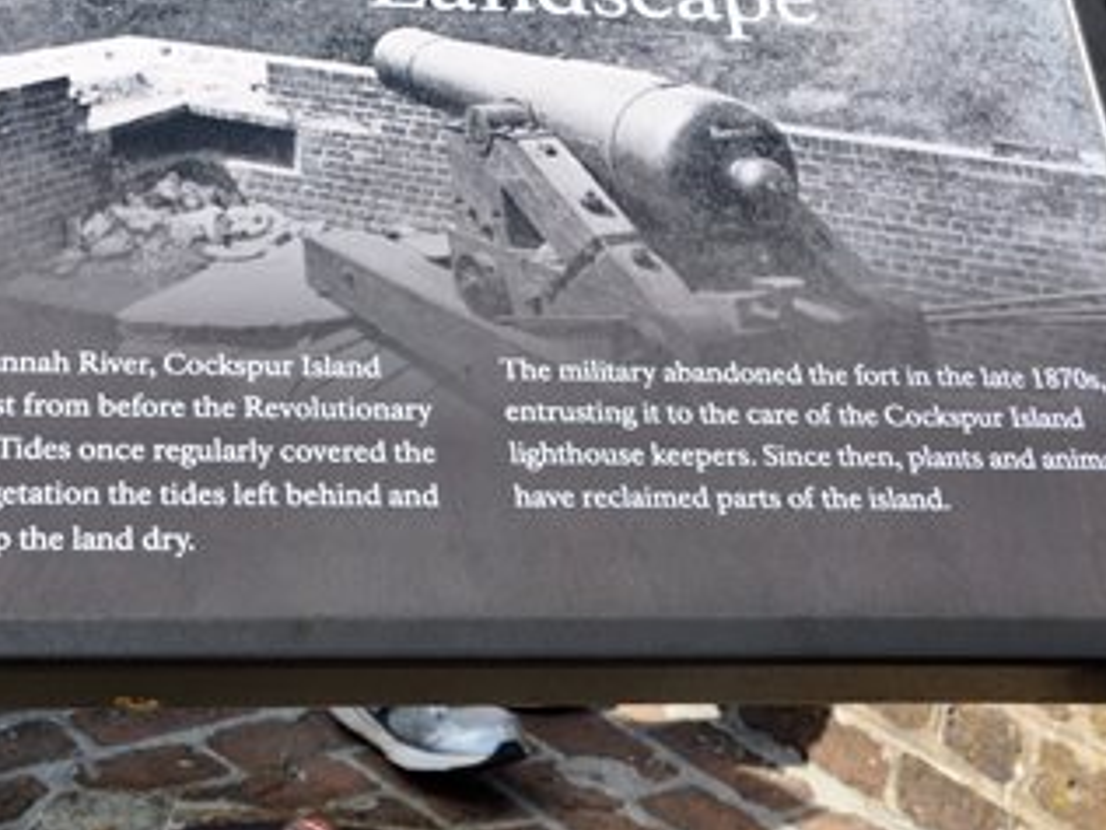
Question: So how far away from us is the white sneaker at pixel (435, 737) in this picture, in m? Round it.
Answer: 2.13 m.

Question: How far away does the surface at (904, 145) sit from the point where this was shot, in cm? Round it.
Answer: 120 cm.

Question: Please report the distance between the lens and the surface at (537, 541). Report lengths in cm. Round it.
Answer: 108 cm.

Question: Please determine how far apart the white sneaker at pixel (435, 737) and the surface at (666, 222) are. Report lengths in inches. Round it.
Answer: 44 in.

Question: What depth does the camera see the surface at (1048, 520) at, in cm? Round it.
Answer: 112 cm.

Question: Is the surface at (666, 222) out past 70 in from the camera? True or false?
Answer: False.

